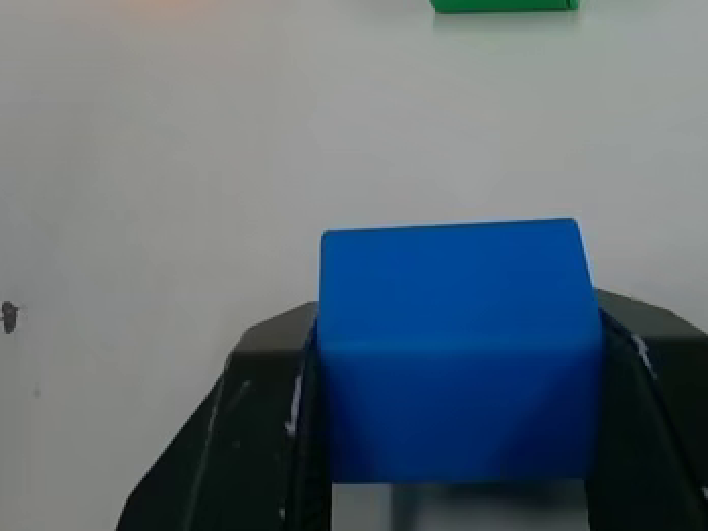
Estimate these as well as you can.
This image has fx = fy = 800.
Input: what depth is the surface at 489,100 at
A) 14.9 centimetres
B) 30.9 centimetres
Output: A
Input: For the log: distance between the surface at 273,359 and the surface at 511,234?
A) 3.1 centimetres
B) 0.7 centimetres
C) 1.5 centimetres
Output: A
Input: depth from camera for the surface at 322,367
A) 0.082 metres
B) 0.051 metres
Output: A
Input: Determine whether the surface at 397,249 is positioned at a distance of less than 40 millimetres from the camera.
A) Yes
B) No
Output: B
